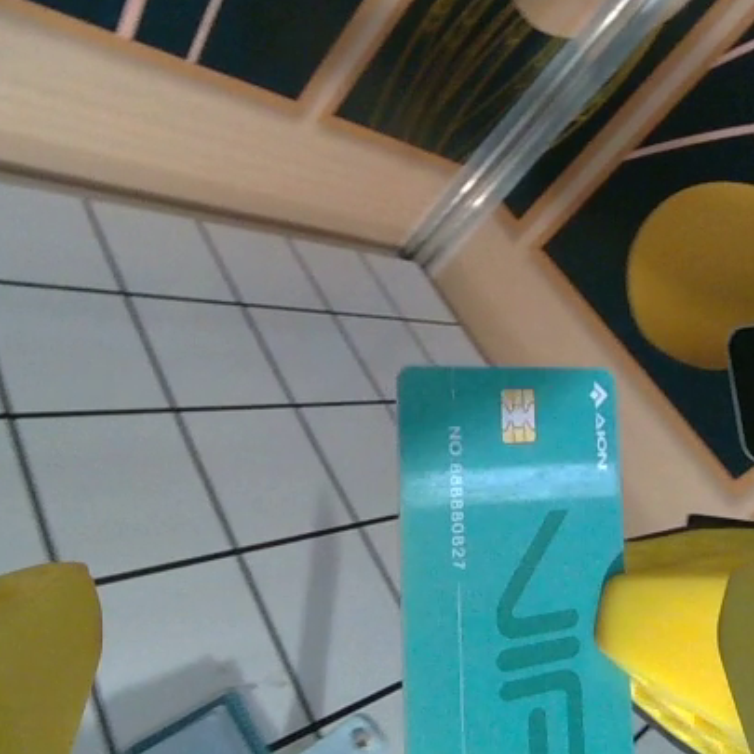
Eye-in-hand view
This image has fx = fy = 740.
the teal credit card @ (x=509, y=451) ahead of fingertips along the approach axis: 0.05 metres.
